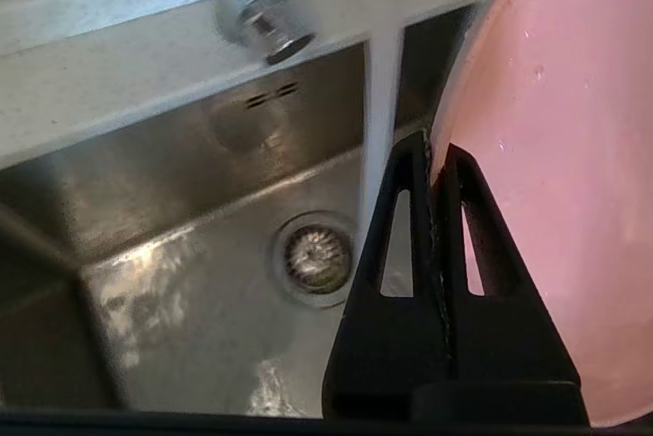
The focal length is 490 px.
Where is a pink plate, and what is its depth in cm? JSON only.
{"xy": [651, 106], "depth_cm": 18.5}
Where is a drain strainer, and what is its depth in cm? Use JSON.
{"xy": [310, 258], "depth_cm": 60.7}
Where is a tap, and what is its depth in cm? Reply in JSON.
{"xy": [261, 22], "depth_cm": 36.3}
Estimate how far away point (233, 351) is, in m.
0.543
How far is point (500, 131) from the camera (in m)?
0.155
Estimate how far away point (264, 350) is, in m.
0.550
